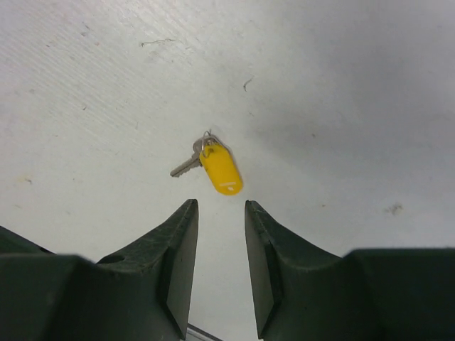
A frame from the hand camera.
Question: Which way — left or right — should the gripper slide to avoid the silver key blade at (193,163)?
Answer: Right.

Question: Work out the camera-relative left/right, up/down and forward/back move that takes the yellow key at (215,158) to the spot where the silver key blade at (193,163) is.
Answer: Left: 17 millimeters, down: 3 millimeters, forward: 14 millimeters.

